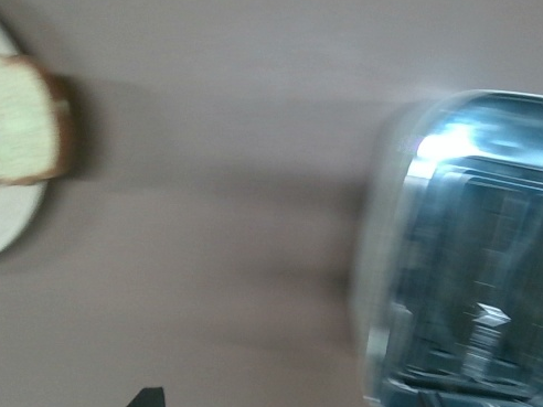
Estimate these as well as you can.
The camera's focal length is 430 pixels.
To tow the plate seen at x=0, y=210 closer to the centre of the photo, which side of it should the rope be tied to, right or left? -> right
Which side should I shove the bread seen at x=19, y=127 from, right or left, so it slides out of the frame across the more distant side edge? -> left
